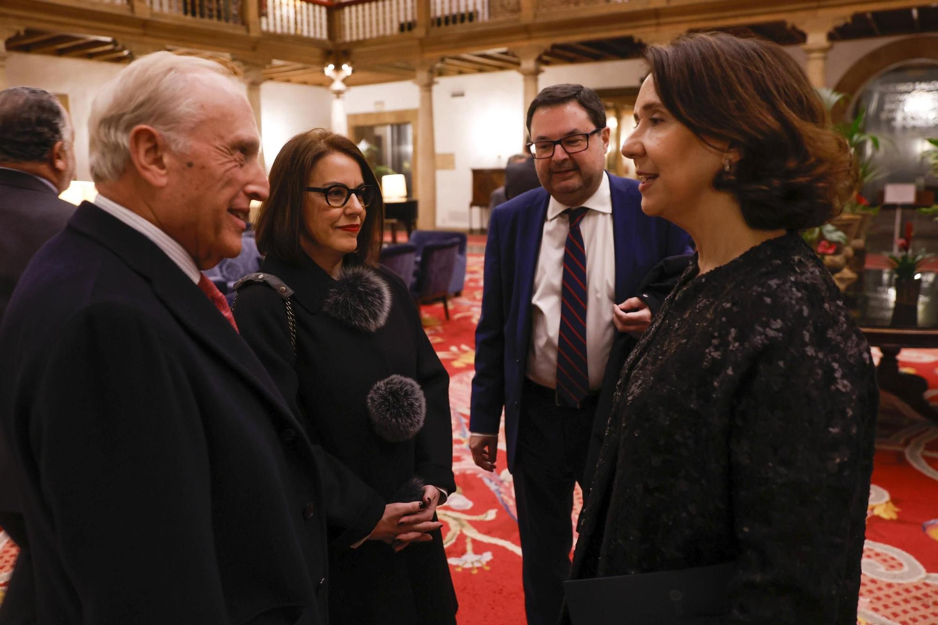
Q1. Determine whether the second gray fur pompom at 359,298 or the black sequined jacket at 744,442 is closer to the camera.
A1. The black sequined jacket.

Q2. Is the distance from the camera to the blue suit jacket at 519,285 greater than the distance to the woman with brown bob hair at 354,369? Yes or no?
A2. Yes.

Q3. Is distance camera to the gray fur pompom at 397,408 smaller than 1 meter? Yes or no?
A3. No.

